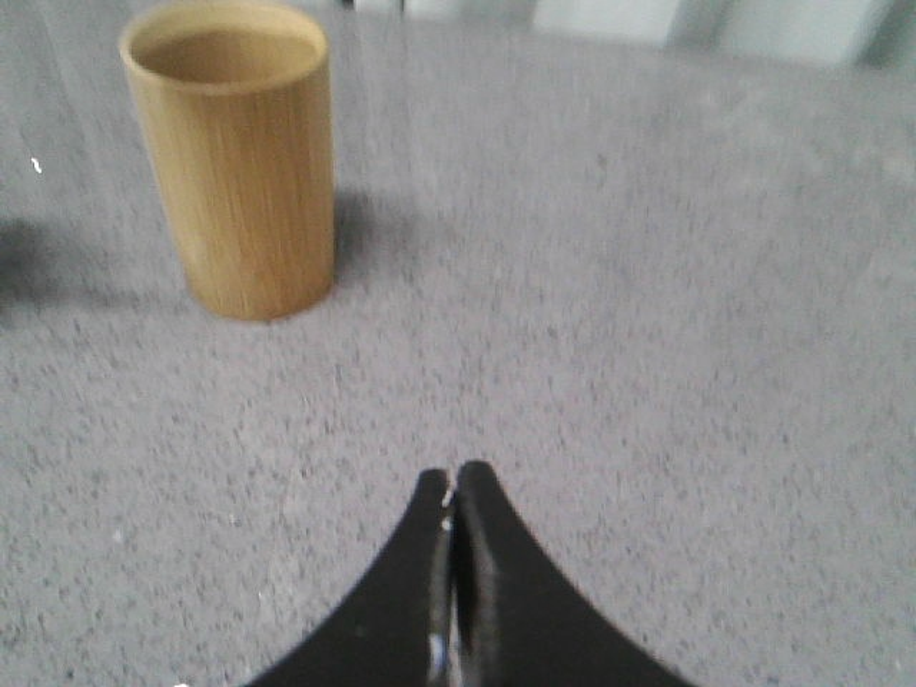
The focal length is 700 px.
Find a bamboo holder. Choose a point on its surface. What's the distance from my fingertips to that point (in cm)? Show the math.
Where the fingertips would meet: pixel (471, 520), depth ~ 11.7 cm
Bamboo holder: pixel (236, 159), depth ~ 28.9 cm
Forward = object depth - fingertip depth = 28.9 - 11.7 = 17.2 cm
Right of the fingertips ~ -9.1 cm
Down from the fingertips ~ -10.0 cm
Total distance = sqrt(forward**2 + right**2 + down**2) = sqrt(17.2**2 + (-9.1)**2 + (-10.0)**2) = 21.9 cm
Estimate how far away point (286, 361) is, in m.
0.346
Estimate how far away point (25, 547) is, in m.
0.272
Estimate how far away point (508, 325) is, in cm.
37.9
